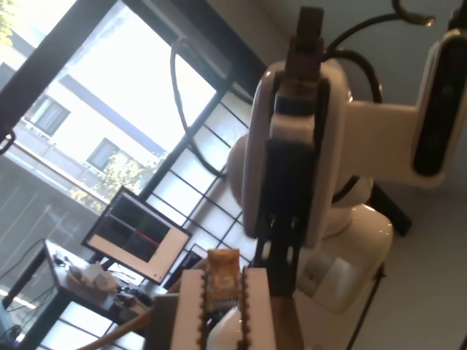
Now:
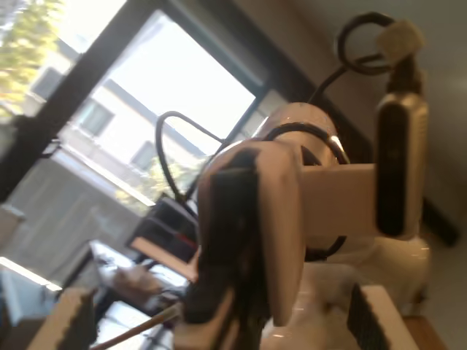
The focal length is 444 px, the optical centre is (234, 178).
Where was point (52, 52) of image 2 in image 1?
[6, 47]
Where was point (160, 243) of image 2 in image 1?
[119, 241]
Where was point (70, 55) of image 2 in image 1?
[25, 51]
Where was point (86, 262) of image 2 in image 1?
[40, 262]
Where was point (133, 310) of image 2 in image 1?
[89, 311]
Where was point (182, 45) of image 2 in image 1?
[142, 41]
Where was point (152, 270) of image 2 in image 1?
[110, 269]
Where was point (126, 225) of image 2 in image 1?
[82, 224]
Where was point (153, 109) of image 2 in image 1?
[111, 105]
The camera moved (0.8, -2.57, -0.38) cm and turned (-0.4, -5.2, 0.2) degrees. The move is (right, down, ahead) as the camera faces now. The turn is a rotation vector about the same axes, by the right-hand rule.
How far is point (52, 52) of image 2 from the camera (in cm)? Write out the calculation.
Same point in image 1: (6, 47)
Lens distortion: small
Corrected for the turn = (6, 47) rotated by (0.4, 5.2, -0.2) degrees = (54, 50)
Disparity in x = 54 - 52 = 2 px, too small to triangulate
Depth ~ 227.1 cm
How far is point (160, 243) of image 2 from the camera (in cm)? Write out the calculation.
Same point in image 1: (119, 241)
Lens distortion: small
Corrected for the turn = (119, 241) rotated by (0.4, 5.2, -0.2) degrees = (161, 237)
Disparity in y = 237 - 243 = -6 px, too small to triangulate
Depth ~ 219.8 cm
